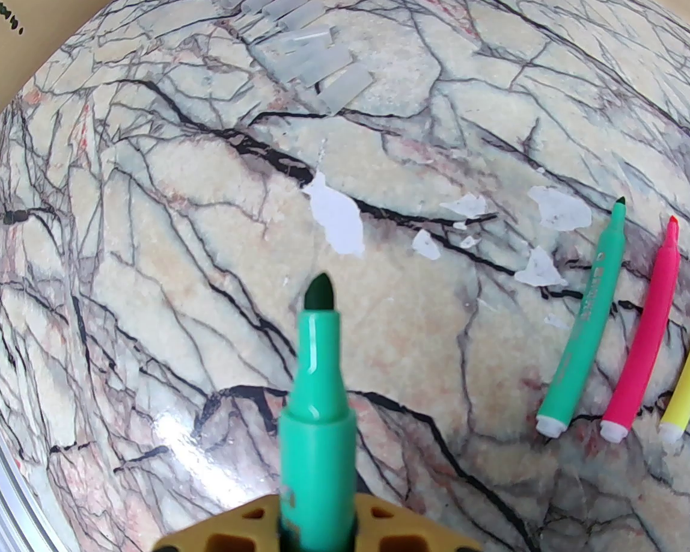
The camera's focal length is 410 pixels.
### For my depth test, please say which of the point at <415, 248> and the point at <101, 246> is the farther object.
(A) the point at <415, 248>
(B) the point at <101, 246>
B

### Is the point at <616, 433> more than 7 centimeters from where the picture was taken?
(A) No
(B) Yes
B

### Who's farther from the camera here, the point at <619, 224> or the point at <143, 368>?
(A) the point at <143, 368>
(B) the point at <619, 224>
A

